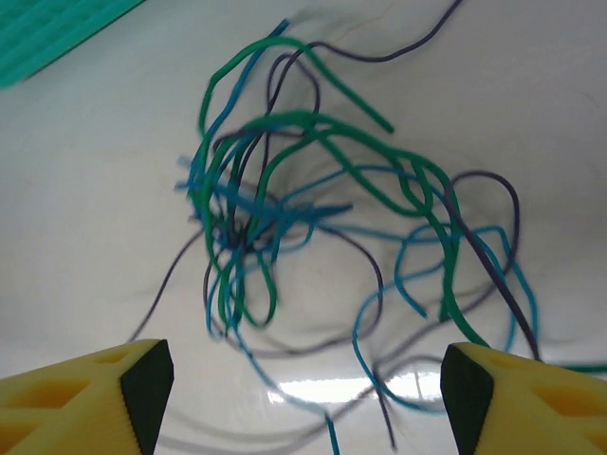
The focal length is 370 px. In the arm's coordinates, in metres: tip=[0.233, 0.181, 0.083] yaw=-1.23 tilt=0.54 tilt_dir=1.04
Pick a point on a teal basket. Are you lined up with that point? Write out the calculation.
Teal basket: at (39, 28)
Spot straight below the gripper: (364, 297)
Error right in the image ~ -0.142 m
Error up in the image ~ 0.119 m
Image right, in the arm's axes = (cos(yaw), sin(yaw)) = (cos(-1.23), sin(-1.23)) = (0.334, -0.942)
Image up, in the arm's axes = (-sin(yaw), cos(yaw)) = (0.942, 0.334)
Move = error right * image right + error up * image up = -0.142 * (0.334, -0.942) + 0.119 * (0.942, 0.334) = (0.065, 0.174) m
Goal = tip + move = (0.233, 0.181) + (0.065, 0.174) = (0.298, 0.355) m
Distance to move = sqrt(0.065**2 + 0.174**2) = 0.186 m
Lined up (within 0.02 m)? 0.186 >= 0.02, so no
